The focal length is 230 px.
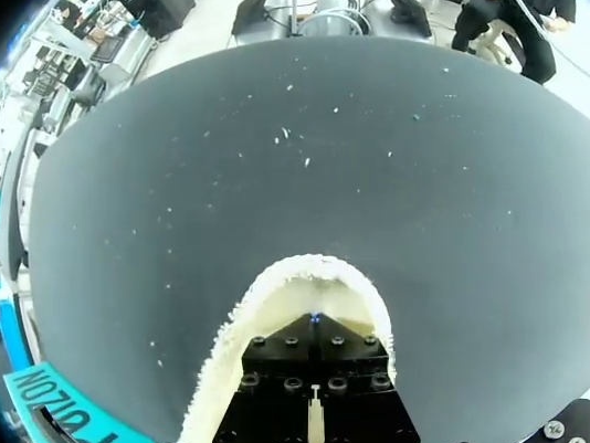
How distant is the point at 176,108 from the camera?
0.16m

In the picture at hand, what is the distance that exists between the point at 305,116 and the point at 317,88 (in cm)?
2.4

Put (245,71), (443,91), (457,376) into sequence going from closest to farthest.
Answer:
(457,376) → (443,91) → (245,71)

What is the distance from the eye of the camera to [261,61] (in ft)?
0.50

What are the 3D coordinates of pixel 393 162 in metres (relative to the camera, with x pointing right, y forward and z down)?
(0.058, 0.126, -0.035)

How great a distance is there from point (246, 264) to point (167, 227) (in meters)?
0.07

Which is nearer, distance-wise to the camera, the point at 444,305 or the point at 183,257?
the point at 444,305

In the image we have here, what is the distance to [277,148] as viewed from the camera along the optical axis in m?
0.14

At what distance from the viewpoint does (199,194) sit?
0.14 m

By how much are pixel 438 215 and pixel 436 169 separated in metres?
0.03

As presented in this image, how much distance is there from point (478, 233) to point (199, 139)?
19.7 centimetres

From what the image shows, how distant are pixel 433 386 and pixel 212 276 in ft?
0.54

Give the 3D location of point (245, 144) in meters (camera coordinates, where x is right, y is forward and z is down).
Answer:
(-0.032, 0.143, -0.050)

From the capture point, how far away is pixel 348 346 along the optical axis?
0.08 m

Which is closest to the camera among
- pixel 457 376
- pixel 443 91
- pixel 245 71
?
pixel 457 376

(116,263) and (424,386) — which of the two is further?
(116,263)

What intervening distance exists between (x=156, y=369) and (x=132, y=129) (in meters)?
0.21

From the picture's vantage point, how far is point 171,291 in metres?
0.14

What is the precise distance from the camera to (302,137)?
137 millimetres

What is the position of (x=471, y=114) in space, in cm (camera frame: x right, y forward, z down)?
(12.5, 12.0, -8.1)

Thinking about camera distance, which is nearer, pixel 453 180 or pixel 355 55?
pixel 453 180

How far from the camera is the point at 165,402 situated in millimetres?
136

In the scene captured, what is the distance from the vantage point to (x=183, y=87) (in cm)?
16.3
